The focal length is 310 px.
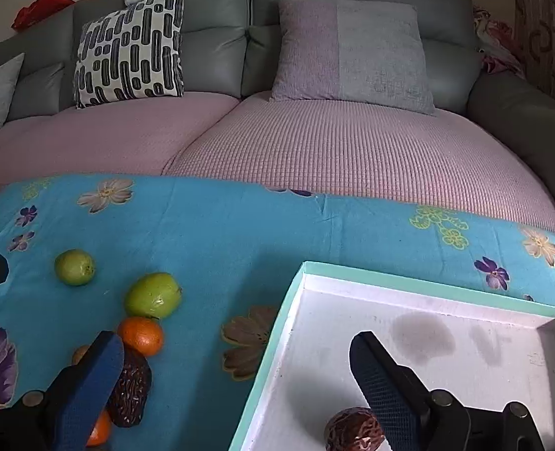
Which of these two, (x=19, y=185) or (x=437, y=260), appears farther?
(x=19, y=185)

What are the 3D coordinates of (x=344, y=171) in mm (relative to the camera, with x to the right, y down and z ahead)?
(98, -78, 432)

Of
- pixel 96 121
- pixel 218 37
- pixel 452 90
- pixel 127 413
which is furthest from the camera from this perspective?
pixel 218 37

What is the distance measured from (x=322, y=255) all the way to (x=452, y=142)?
0.422 m

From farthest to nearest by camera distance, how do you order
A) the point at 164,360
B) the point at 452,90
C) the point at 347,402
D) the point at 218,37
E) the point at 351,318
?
the point at 218,37 → the point at 452,90 → the point at 351,318 → the point at 164,360 → the point at 347,402

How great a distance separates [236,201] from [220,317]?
0.513 ft

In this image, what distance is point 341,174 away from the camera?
0.427 m

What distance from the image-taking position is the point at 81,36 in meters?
0.740

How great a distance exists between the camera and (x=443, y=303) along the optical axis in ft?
0.751

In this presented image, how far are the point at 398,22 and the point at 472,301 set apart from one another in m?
0.749

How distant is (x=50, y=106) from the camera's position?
3.143ft

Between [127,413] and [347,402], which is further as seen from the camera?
[347,402]

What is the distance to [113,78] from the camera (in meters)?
0.726

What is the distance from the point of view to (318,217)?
0.337m

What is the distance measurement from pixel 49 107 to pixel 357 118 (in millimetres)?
1193

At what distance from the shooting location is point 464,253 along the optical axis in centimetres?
29.4

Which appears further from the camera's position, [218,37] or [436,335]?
[218,37]

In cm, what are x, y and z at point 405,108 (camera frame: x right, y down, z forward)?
(30.7, -27.5, 64.3)

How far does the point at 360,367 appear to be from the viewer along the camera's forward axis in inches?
3.96

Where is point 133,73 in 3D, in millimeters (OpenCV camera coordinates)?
(-388, -443, 728)

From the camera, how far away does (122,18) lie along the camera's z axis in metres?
0.713

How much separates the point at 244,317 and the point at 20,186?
484mm

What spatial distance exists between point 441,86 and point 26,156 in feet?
3.723
